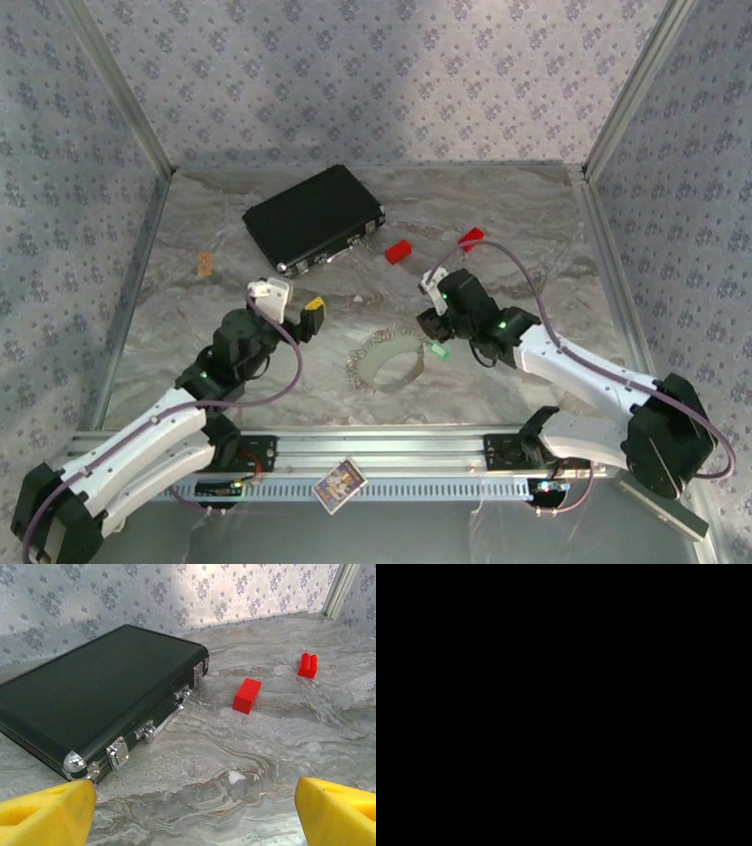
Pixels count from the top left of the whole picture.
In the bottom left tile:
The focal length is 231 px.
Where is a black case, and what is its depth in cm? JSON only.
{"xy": [100, 699], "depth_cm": 29.9}
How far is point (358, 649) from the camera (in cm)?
56.6
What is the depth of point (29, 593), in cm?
44.6
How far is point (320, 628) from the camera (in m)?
0.657
